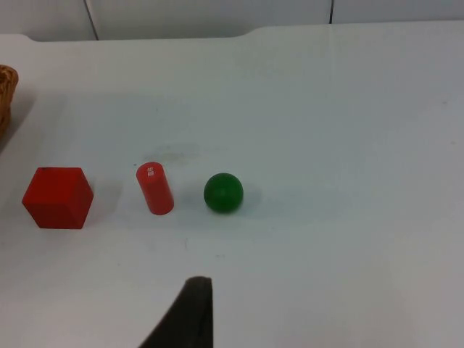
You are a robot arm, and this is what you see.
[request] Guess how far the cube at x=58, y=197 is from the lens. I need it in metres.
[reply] 0.455 metres.
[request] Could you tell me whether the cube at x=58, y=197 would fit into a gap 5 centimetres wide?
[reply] No.
